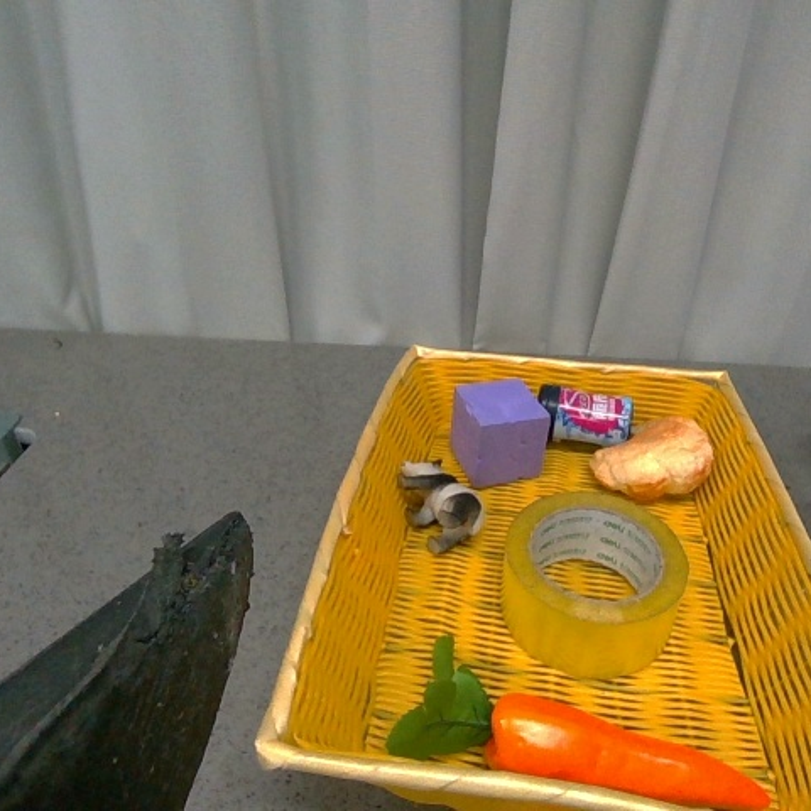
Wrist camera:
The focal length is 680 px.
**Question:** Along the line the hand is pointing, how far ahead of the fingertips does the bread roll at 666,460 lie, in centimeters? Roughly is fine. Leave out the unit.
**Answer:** 33

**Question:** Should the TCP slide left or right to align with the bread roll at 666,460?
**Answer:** right

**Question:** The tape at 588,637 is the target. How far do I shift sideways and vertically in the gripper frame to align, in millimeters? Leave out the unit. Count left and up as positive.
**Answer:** -58, -225

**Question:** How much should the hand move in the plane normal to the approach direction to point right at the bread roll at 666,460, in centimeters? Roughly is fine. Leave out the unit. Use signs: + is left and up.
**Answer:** -14, -21

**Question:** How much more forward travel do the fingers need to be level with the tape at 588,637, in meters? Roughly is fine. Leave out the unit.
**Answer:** 0.18

